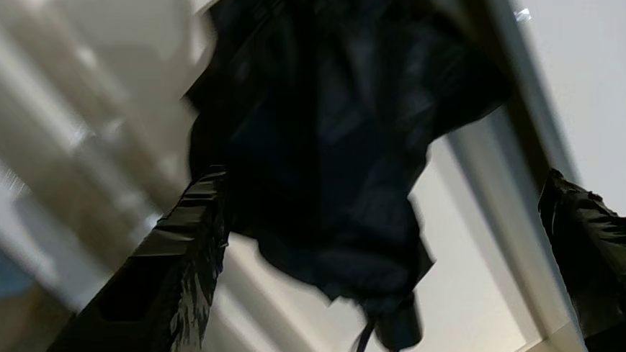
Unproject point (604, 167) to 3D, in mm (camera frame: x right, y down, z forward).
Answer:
(141, -4, 215)

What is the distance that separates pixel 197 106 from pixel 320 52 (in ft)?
0.294

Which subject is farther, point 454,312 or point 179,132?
point 454,312

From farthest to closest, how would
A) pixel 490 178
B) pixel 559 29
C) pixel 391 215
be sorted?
pixel 490 178
pixel 391 215
pixel 559 29

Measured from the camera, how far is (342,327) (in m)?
0.363

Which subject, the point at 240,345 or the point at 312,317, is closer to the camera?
the point at 240,345

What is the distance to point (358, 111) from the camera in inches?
8.68

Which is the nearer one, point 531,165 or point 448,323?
point 531,165

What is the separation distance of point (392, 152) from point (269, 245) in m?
0.080

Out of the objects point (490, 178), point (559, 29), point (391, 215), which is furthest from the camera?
point (490, 178)

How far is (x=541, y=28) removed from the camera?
0.187m

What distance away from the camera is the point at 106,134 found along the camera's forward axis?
0.275m

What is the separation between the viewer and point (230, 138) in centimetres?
20.6

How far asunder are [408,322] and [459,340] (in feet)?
0.307

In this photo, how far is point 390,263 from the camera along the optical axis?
0.244 meters

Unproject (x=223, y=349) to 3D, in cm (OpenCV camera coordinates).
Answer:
(-4.9, 9.5, 25.1)

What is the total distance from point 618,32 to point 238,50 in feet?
0.561

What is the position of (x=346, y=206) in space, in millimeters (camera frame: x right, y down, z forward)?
(17, 15, 226)

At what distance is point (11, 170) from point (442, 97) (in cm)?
20.3

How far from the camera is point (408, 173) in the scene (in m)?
0.252

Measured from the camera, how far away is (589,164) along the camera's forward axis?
0.212m

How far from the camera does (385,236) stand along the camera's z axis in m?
0.243

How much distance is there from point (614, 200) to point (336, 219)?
142 mm
